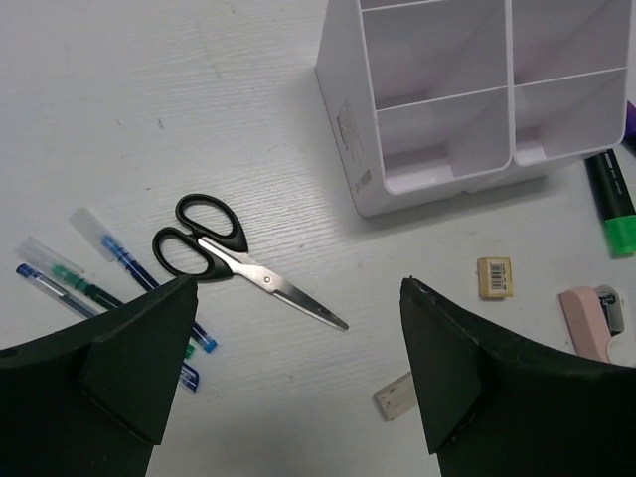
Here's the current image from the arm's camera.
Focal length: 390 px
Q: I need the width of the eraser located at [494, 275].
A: About 1.0 inches.
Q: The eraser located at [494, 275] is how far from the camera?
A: About 12.2 inches.
